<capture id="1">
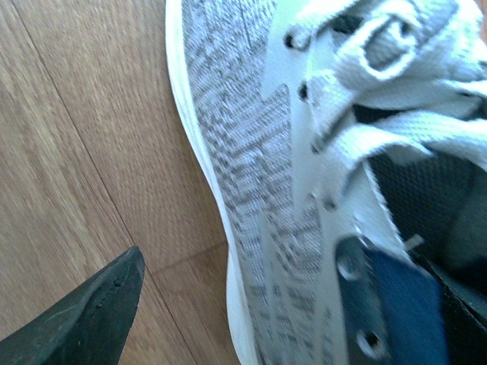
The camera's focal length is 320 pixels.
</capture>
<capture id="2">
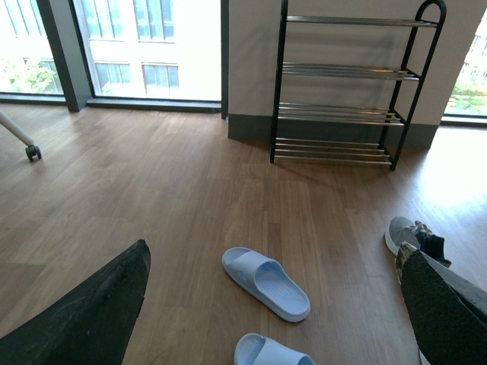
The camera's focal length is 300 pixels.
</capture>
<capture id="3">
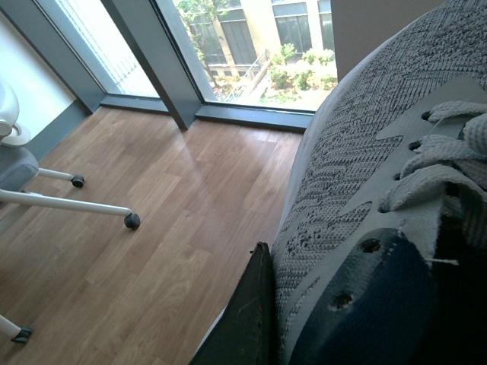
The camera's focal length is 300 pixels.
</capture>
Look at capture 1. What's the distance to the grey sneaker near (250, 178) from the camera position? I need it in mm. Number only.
98
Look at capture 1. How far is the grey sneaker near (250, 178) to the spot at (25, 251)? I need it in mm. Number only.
125
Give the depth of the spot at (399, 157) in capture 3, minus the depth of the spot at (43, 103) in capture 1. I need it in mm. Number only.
-56
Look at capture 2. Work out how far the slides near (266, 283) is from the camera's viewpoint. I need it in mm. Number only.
656
